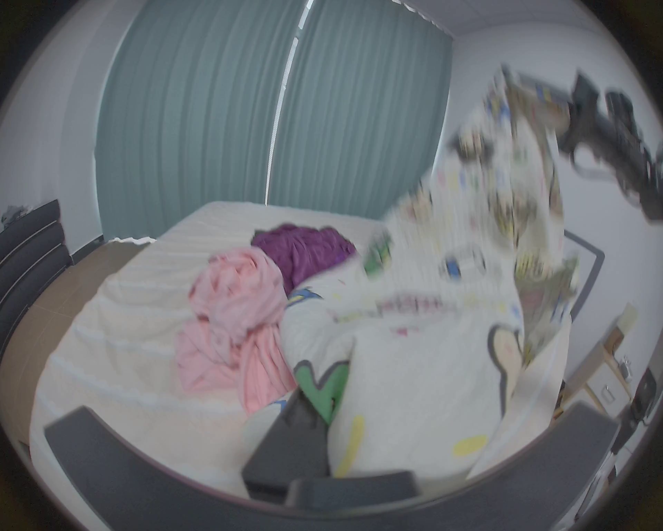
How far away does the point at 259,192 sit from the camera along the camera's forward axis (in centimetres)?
132.5

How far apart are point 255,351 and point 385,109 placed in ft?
6.32

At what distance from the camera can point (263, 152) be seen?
118.4 cm

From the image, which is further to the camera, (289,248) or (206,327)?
(289,248)

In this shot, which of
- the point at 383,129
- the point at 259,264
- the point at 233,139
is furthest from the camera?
the point at 383,129

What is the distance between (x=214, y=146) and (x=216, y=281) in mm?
1439

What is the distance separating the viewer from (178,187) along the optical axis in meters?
1.09

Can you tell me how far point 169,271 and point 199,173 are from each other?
124.1 cm

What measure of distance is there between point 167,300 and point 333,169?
149.5cm

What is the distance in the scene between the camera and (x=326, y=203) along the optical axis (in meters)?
1.54

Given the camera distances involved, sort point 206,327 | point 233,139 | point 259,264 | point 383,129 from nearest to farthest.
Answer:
point 206,327
point 259,264
point 233,139
point 383,129

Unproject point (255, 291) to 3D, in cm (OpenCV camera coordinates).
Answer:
(-9.4, 3.3, 21.4)

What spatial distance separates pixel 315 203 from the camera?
1512 millimetres

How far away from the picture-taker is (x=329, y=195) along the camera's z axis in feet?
4.98

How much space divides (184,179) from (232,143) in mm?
476

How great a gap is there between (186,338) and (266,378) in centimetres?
12.6

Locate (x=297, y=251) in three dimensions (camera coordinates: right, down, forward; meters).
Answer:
(-0.060, -0.025, 0.323)

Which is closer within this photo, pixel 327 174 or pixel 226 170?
pixel 226 170

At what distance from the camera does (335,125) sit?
123.0cm

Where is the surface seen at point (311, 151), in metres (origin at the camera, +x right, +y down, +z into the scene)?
(-0.147, -0.921, 1.291)

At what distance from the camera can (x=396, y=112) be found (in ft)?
4.18

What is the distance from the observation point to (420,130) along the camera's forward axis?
4.668 feet

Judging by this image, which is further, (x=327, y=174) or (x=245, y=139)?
(x=327, y=174)
